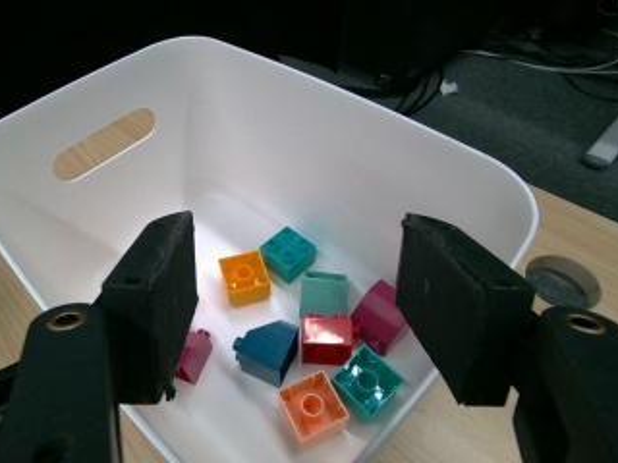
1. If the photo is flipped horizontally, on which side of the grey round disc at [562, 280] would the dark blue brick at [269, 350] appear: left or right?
right
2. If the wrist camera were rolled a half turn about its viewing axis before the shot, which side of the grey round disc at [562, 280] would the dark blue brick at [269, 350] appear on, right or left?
right
